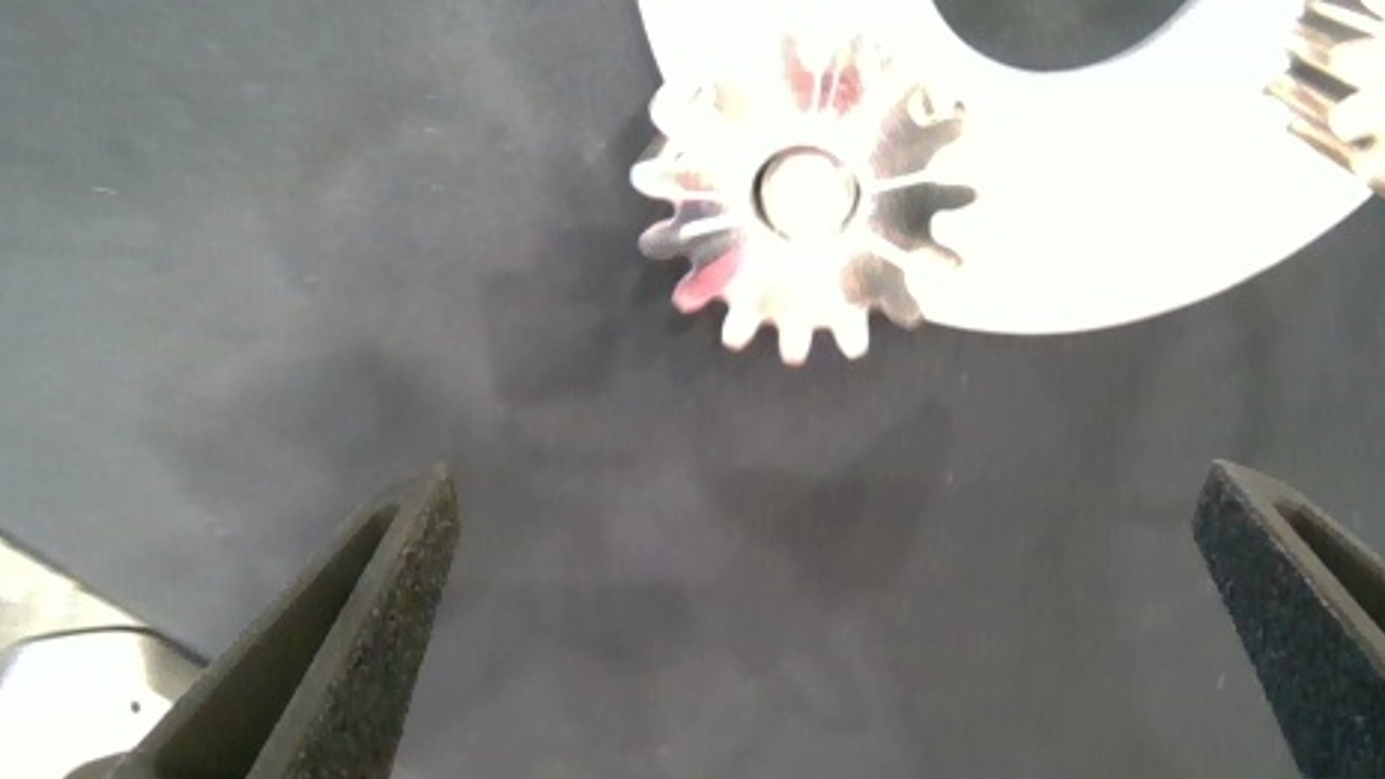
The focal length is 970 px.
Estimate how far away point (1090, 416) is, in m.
0.197
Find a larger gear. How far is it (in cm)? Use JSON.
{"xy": [798, 195], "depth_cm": 16.5}
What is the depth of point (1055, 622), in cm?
22.8
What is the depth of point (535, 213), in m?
0.183
